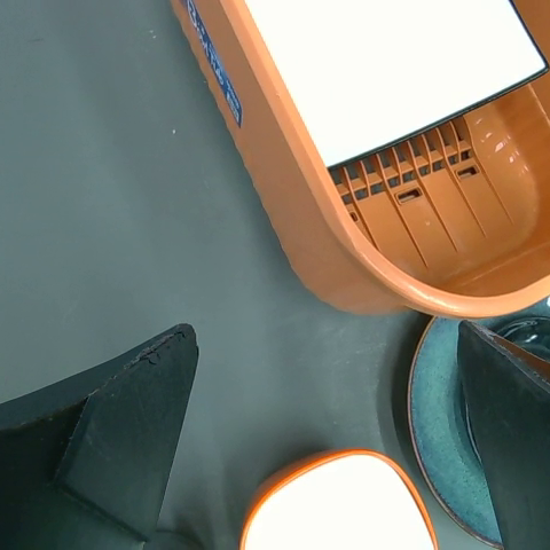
the bin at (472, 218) offset from gripper (L/R): 12.6 cm right
the bin depth along approach from the gripper tips: 20.4 cm
forward gripper travel left to the blue-grey plate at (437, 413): 5.9 cm
left/right shift for the blue-grey plate: 8.7 cm right
